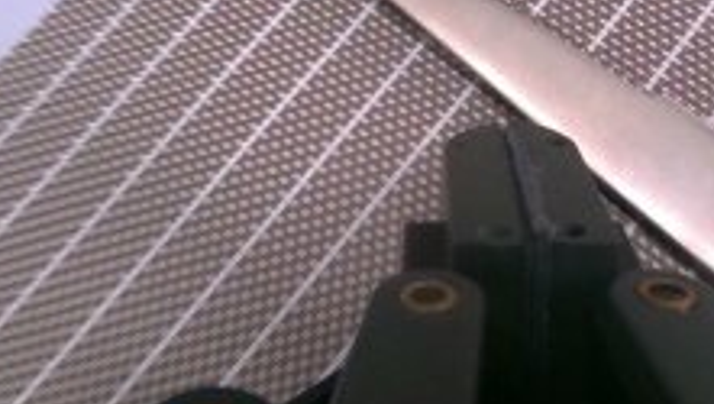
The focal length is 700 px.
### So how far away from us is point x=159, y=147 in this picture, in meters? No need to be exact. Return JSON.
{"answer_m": 0.14}

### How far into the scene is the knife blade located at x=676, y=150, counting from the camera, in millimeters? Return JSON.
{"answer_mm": 120}

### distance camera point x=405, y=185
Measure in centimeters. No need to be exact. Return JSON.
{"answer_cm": 13}

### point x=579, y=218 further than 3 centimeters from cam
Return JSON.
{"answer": true}

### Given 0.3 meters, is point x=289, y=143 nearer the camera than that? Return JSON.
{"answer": true}

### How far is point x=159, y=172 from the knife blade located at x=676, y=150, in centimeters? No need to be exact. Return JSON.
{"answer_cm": 10}

